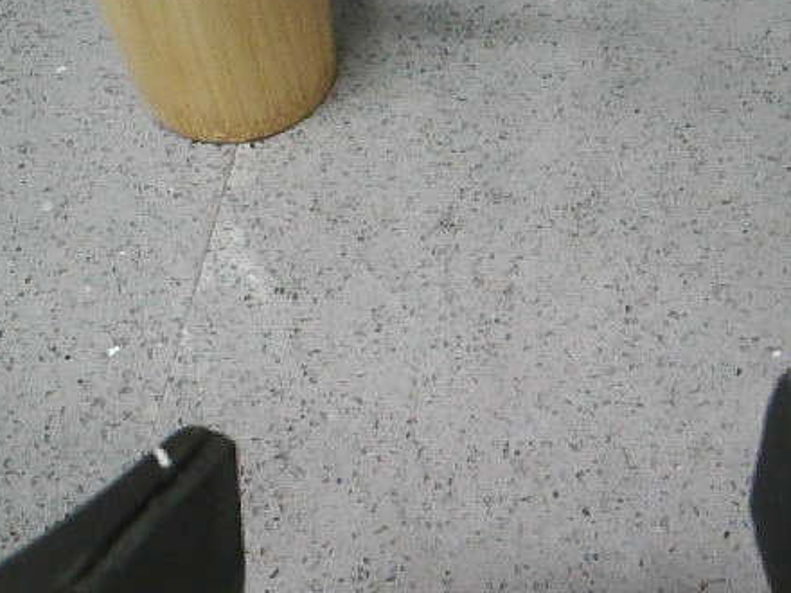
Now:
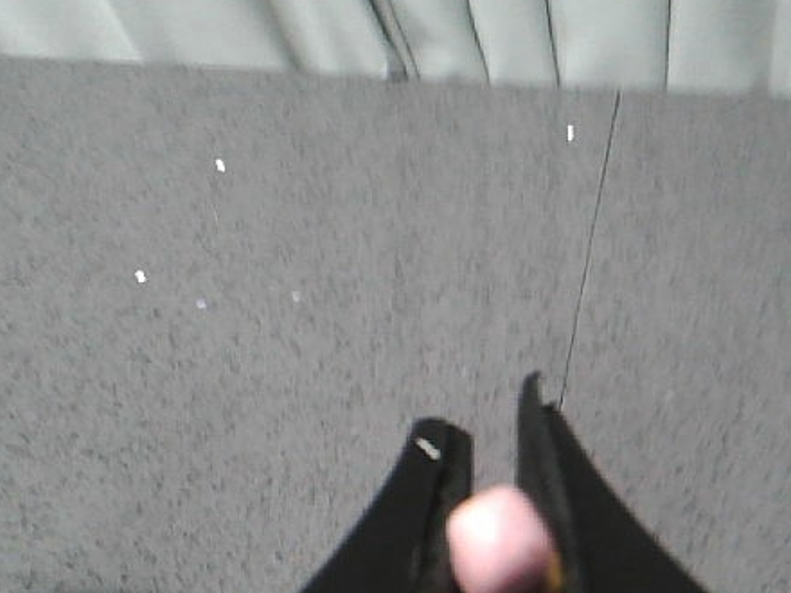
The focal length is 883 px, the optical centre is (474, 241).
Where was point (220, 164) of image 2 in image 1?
out of view
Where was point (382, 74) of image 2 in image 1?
out of view
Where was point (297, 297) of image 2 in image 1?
out of view
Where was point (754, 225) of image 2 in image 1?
out of view
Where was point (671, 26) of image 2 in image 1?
out of view
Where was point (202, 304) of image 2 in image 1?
out of view
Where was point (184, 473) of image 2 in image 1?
out of view
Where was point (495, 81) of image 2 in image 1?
out of view
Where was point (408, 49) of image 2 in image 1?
out of view
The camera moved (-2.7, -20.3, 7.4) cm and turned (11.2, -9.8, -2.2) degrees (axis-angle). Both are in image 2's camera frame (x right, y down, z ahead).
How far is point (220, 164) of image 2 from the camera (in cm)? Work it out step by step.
Match in image 1: out of view, so can't triangulate
Estimated depth: about 58.1 cm
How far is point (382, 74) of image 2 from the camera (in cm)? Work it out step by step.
Match in image 1: out of view, so can't triangulate
Estimated depth: about 62.1 cm
